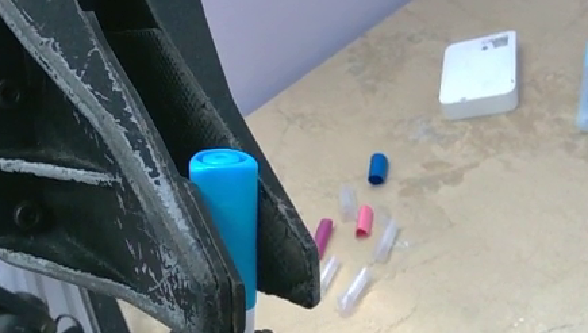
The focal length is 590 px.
Which one's further back, the spot at [243, 229] or the spot at [408, 173]?
[A] the spot at [408, 173]
[B] the spot at [243, 229]
[A] the spot at [408, 173]
I'd like the distance from the camera to the spot at [387, 263].
[A] 50.4 cm
[B] 75.4 cm
[C] 112.6 cm
[D] 33.8 cm
[A] 50.4 cm
Which has the larger depth value, the spot at [31, 279] or the spot at [23, 142]?
[A] the spot at [31, 279]
[B] the spot at [23, 142]
[A] the spot at [31, 279]
State how much farther from the camera the spot at [289, 11] is than the spot at [84, 26].
[A] 107.2 cm
[B] 65.1 cm
[C] 39.6 cm
[B] 65.1 cm
